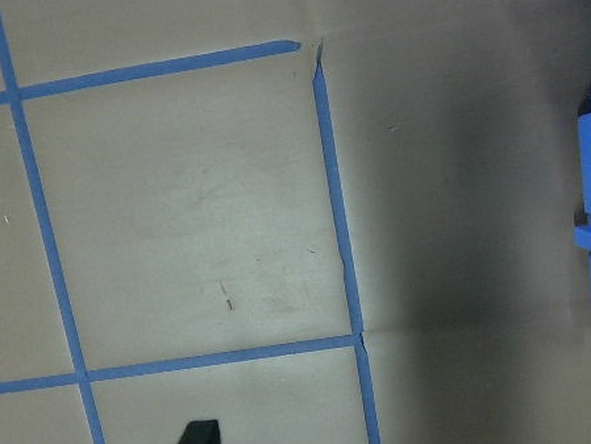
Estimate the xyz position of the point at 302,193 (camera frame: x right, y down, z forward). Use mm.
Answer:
(6, -23, 488)

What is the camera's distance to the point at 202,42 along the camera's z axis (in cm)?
48.1

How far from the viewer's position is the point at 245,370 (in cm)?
51.8

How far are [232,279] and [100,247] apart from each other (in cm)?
11.2

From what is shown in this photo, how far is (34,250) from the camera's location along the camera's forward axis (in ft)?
1.727

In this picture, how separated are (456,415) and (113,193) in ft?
1.107

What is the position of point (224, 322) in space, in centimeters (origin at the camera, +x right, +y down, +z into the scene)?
(-5.9, 8.4, 51.4)

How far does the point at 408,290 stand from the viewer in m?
0.488

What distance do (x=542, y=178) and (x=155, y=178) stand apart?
0.307m

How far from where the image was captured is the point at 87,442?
548mm

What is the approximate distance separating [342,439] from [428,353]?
0.106 metres

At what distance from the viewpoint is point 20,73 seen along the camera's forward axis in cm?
50.5

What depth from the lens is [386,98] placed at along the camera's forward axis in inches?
18.43

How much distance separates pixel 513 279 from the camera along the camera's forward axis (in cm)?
47.5

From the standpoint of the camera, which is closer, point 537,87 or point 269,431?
point 537,87

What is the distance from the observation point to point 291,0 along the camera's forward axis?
0.467 metres

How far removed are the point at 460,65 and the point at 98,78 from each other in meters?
0.282

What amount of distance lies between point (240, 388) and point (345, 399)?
9.0cm

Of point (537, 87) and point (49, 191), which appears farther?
point (49, 191)

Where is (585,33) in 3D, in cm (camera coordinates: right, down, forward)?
(21.5, -14.0, 44.1)
